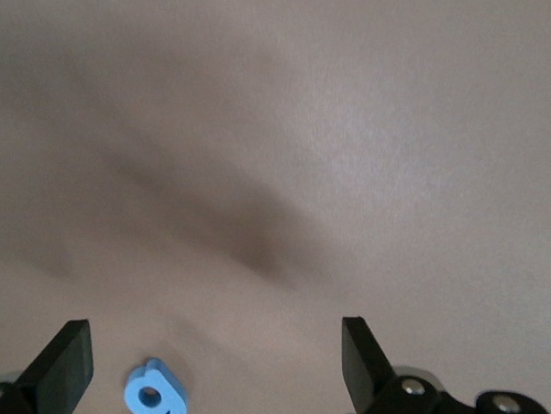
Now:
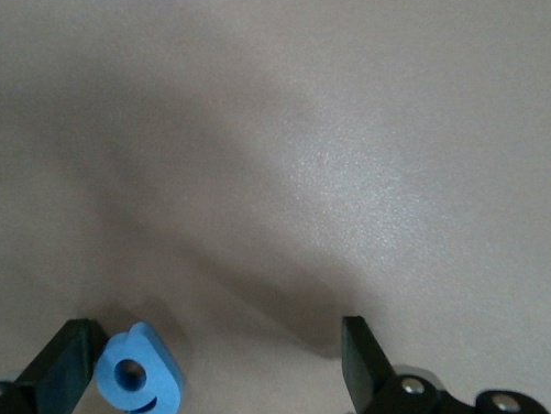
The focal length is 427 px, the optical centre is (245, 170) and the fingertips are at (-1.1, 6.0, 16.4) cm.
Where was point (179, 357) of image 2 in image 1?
[184, 381]
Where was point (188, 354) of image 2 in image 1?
[191, 378]
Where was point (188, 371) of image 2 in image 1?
[192, 390]
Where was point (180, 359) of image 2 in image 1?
[185, 382]
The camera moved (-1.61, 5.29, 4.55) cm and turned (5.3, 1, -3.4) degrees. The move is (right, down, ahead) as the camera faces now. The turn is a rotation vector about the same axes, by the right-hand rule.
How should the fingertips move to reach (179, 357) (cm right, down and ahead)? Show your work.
In image 1: (184, 381)
Lens distortion: small
With the camera's turn undone = (184, 381) rotated by (-5.3, -1, 3.4) degrees = (159, 429)
Shift in y = 429 - 357 = 72 px
Pixels from centre = 429 - 170 = 259 px
Depth = (focal length * move down - pixels from centre * move ahead) / shift = (427 * 5.29 - 259 * 4.55) / 72 = (2258.83 - 1178.45) / 72 = 1080.38 / 72 = 15.0 cm
Right of the camera = (x - centre x) * depth / focal length = (179 - 245) * 15.0 / 427 = -2.3 cm
Down from the camera = (y - centre y) * depth / focal length = (357 - 170) * 15.0 / 427 = 6.6 cm
Offset = (right, down, depth) - fingertips = (-2.3, 6.6, 15.0) - (-1.1, 6.0, 16.4) = (-1.2, 0.6, -1.4) cm
Between the fingers? yes
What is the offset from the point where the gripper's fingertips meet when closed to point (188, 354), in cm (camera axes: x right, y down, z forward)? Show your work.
In image 1: (191, 378)
Lens distortion: small
With the camera's turn undone = (191, 378) rotated by (-5.3, -1, 3.4) degrees = (166, 426)
Shift in y = 426 - 354 = 72 px
Pixels from centre = 426 - 170 = 256 px
Depth = (focal length * move down - pixels from centre * move ahead) / shift = (427 * 5.29 - 256 * 4.55) / 72 = (2258.83 - 1164.8) / 72 = 1094.03 / 72 = 15.2 cm
Right of the camera = (x - centre x) * depth / focal length = (188 - 245) * 15.2 / 427 = -2.0 cm
Down from the camera = (y - centre y) * depth / focal length = (354 - 170) * 15.2 / 427 = 6.5 cm
Offset = (right, down, depth) - fingertips = (-2.0, 6.5, 15.2) - (-1.1, 6.0, 16.4) = (-0.9, 0.5, -1.2) cm
Between the fingers? yes
